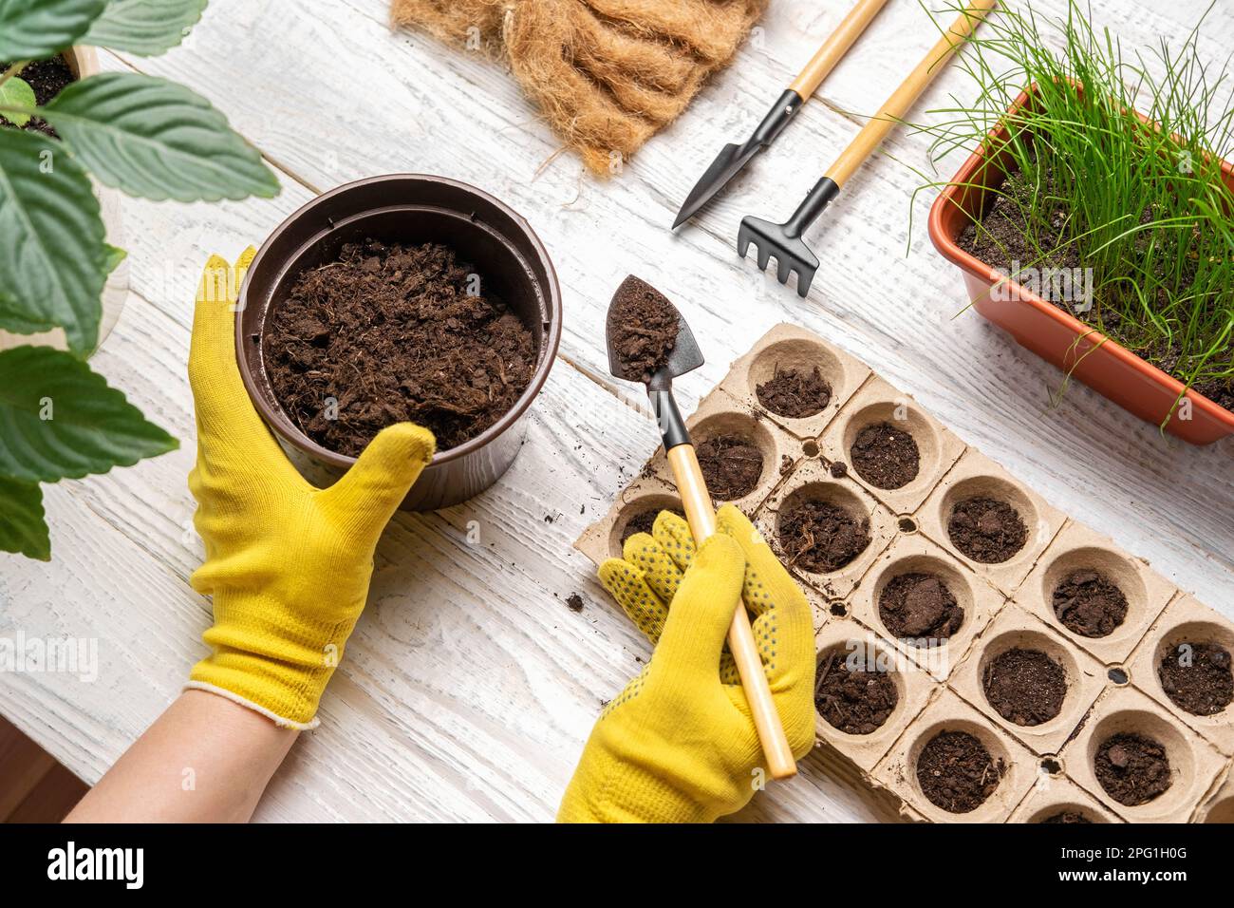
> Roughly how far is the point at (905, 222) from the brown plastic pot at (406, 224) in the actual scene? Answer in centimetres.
25.5 cm
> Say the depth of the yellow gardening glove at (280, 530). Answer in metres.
The camera is 0.649 m from the yellow gardening glove at (280, 530).
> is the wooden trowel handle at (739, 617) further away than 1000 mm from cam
No
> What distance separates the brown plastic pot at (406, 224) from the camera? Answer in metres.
Around 0.677 m.
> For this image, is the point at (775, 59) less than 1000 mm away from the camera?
Yes
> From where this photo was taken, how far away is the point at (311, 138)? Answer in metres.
Close to 0.771 m.
